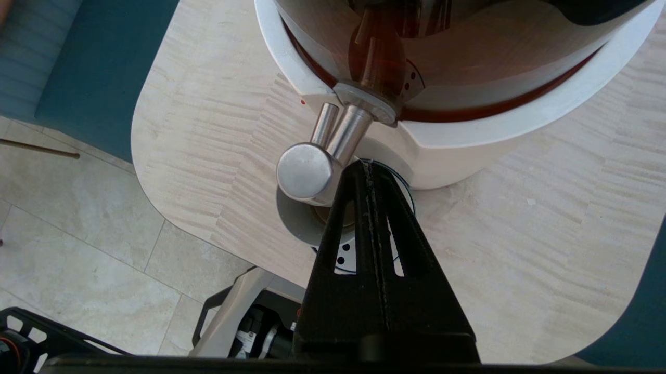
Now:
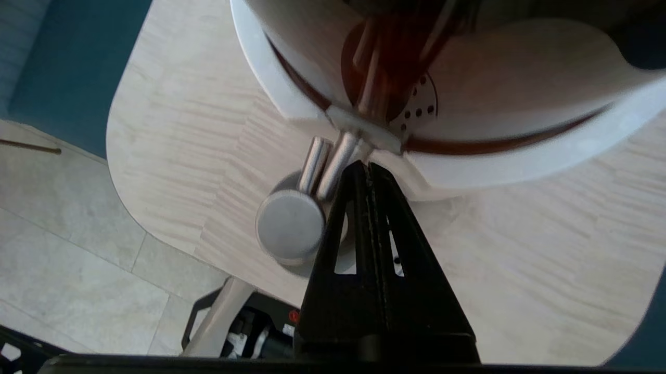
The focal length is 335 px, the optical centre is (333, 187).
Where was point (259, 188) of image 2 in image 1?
[272, 178]
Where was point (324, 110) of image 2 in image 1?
[332, 87]
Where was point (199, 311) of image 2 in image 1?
[209, 310]
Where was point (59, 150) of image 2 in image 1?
[78, 155]
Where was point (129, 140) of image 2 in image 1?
[152, 135]
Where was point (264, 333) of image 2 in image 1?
[272, 331]
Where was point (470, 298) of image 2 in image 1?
[468, 281]
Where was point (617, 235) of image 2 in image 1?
[606, 219]
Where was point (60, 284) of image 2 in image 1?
[75, 284]
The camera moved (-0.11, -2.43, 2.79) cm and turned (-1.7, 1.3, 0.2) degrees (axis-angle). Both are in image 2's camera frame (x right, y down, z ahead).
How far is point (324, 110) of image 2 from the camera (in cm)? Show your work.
Match in image 1: (332, 87)
Lens distortion: small
With the camera's turn undone = (332, 87) rotated by (1.7, -1.3, -0.2) degrees = (324, 76)
Disparity in y = 76 - 110 = -34 px
Pixels from centre = 76 - 187 = -111 px
Depth = (focal length × move down - pixels from centre × move ahead) / disparity = (335 × (-2.43) - (-111) × 2.79) / (-34) = (-814.05 - (-309.69)) / (-34) = -504.36 / (-34) = 14.8 cm
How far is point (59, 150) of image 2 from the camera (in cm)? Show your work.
Match in image 1: (78, 155)
Lens distortion: small
With the camera's turn undone = (78, 155) rotated by (1.7, -1.3, -0.2) degrees = (65, 145)
Disparity in x = 65 - 59 = 6 px, too small to triangulate
Depth by eye ≈ 135.7 cm
